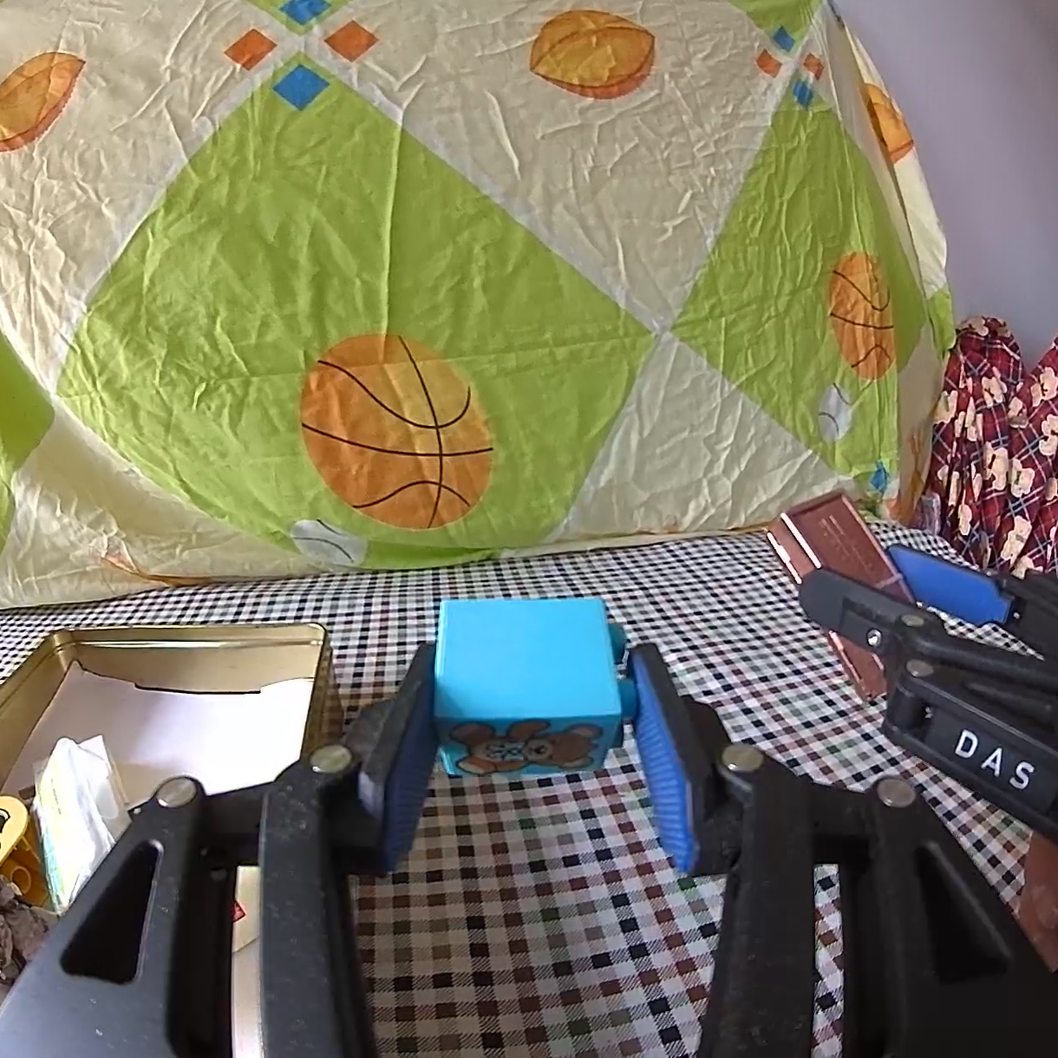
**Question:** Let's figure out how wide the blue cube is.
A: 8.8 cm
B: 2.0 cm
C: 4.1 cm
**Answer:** C: 4.1 cm

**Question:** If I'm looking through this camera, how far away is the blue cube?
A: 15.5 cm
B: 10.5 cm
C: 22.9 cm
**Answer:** B: 10.5 cm

